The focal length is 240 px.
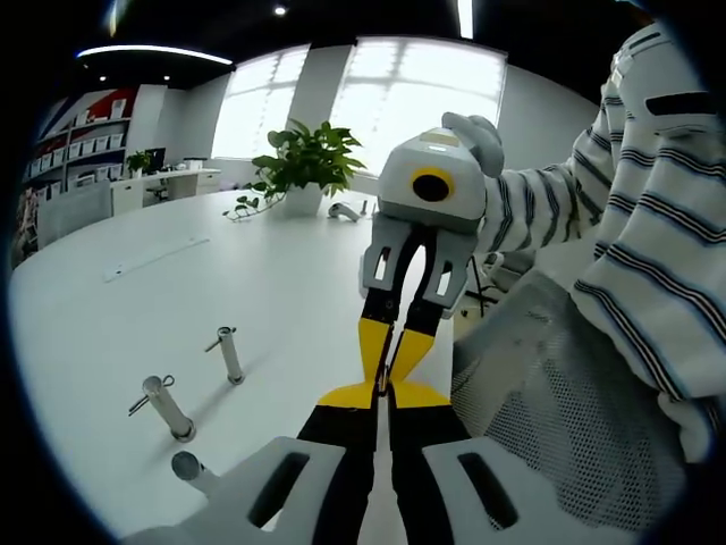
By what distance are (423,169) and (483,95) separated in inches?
104.89

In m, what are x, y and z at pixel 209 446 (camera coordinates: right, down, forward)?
(-0.140, 0.141, 0.122)

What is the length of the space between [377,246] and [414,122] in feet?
8.28

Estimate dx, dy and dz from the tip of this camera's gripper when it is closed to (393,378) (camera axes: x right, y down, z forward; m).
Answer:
(0.006, 0.006, 0.026)

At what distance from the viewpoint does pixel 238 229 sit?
0.57 meters

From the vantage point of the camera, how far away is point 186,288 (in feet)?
0.96

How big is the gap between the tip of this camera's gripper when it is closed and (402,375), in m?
0.03

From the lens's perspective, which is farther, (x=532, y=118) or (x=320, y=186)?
(x=532, y=118)

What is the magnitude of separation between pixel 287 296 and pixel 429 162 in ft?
1.00

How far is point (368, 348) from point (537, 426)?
17.3 centimetres

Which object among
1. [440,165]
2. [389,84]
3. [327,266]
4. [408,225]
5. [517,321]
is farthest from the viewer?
[389,84]

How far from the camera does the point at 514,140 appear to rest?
1.81 m

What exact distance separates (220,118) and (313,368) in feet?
14.62

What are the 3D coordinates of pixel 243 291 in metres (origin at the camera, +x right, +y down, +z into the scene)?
(-0.214, 0.022, 0.337)

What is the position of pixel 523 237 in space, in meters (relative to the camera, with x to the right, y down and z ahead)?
(0.180, -0.049, 0.256)

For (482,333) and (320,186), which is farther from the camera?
(320,186)

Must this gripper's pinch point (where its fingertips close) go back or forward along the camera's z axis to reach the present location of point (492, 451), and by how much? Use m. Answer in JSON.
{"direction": "back", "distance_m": 0.066}

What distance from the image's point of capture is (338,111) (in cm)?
223.8

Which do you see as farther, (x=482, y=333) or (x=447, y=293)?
(x=482, y=333)

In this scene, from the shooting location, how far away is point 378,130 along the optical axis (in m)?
2.22

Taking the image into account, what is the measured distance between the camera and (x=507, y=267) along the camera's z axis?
1.79m

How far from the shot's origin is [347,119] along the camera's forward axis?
7.388ft

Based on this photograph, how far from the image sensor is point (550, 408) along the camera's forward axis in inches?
5.93

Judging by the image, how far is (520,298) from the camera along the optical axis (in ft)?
0.91

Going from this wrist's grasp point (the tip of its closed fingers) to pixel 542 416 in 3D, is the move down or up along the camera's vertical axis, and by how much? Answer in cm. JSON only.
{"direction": "down", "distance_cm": 6.8}

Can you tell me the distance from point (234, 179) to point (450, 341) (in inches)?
147.04

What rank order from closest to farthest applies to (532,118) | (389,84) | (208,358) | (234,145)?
(208,358) < (532,118) < (389,84) < (234,145)
